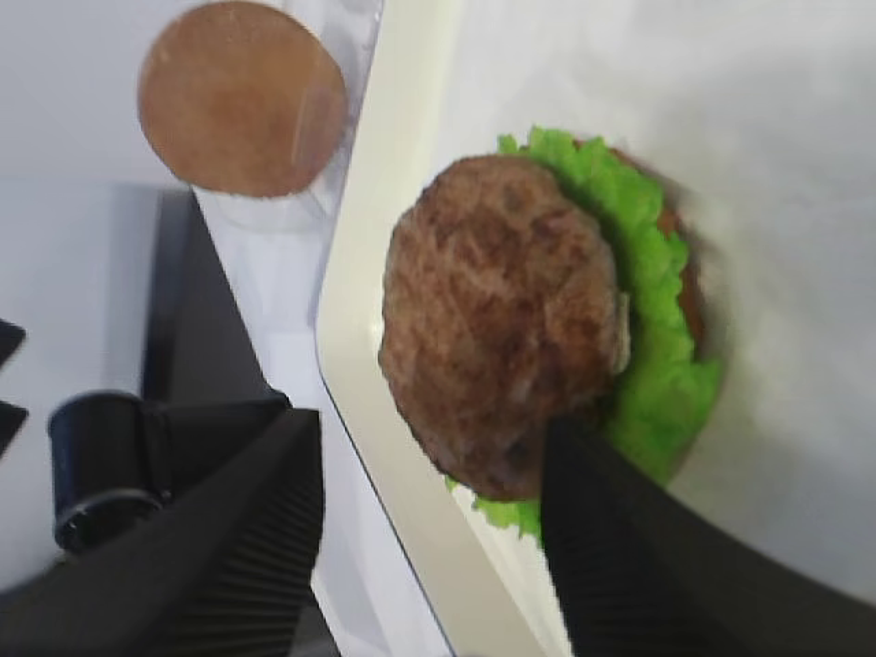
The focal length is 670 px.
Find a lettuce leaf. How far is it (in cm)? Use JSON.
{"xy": [667, 390], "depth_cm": 14.2}
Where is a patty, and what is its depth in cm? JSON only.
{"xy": [503, 322], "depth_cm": 15.8}
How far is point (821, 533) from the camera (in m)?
0.135
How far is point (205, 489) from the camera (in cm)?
8.7
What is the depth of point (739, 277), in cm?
14.9
